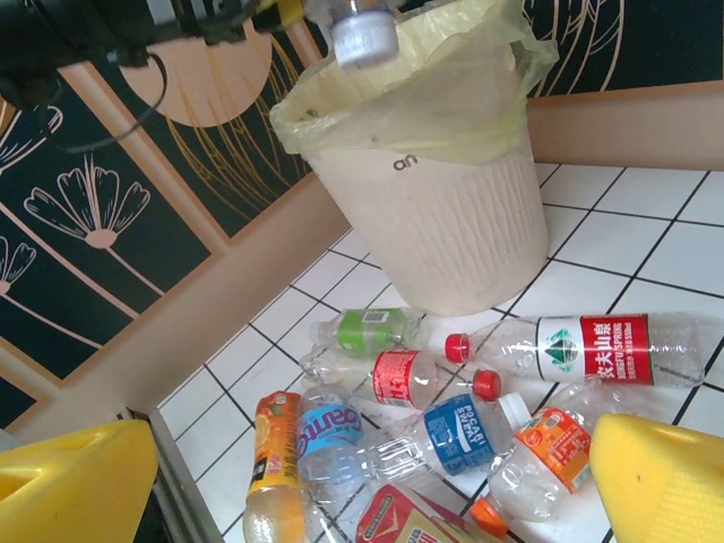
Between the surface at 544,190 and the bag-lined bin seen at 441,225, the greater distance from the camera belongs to the surface at 544,190.
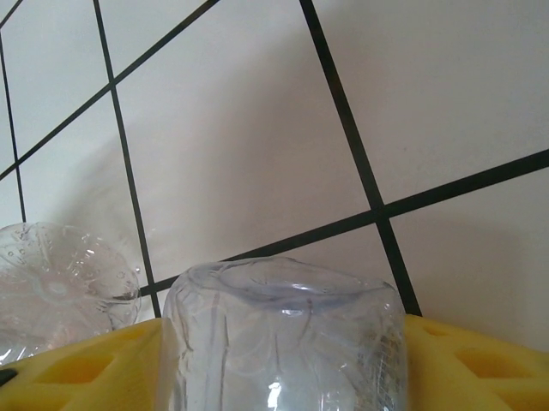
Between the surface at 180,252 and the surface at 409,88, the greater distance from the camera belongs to the surface at 180,252.
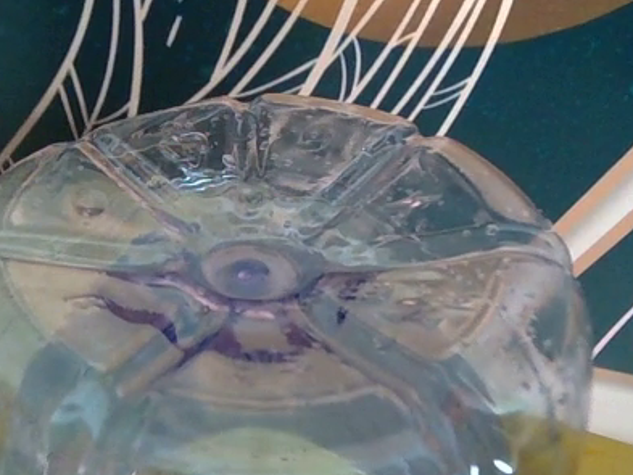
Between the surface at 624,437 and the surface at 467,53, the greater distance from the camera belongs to the surface at 624,437.
